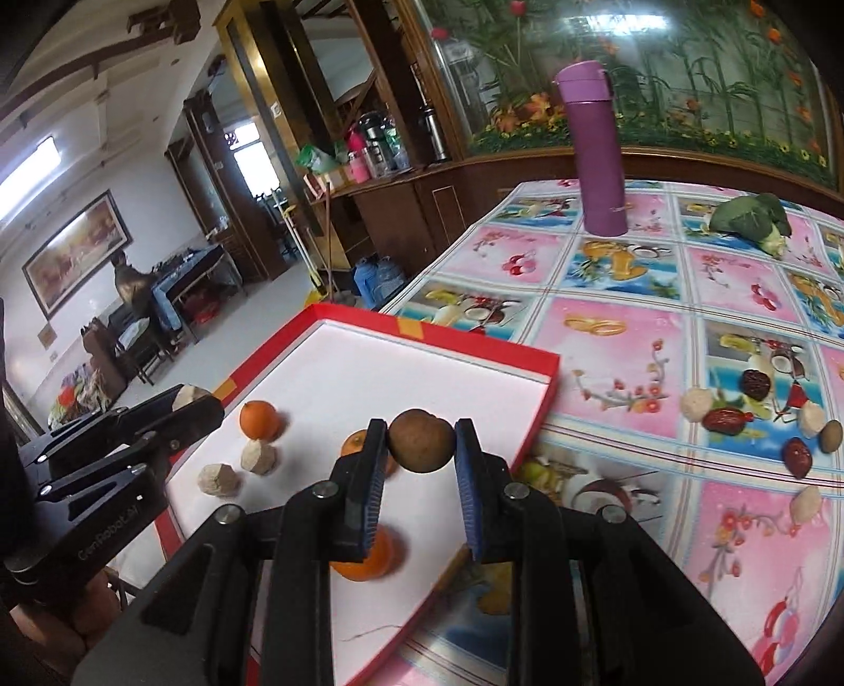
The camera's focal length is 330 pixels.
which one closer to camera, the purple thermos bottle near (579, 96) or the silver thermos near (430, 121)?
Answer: The purple thermos bottle
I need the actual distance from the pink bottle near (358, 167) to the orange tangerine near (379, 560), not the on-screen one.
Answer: 184.3 centimetres
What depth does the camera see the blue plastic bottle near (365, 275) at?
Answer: 171.6 centimetres
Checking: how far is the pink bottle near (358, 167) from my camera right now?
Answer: 157.7 centimetres
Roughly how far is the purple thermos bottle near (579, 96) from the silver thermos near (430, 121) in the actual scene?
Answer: 132.6 centimetres
